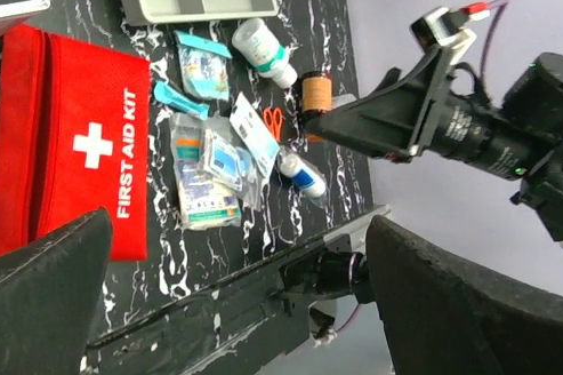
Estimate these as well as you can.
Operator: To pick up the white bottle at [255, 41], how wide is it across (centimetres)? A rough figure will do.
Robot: My estimate is 4 cm.
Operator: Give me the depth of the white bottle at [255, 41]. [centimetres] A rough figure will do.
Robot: Estimated at 54 cm.
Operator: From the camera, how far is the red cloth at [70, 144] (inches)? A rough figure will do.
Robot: Estimated at 14 in.
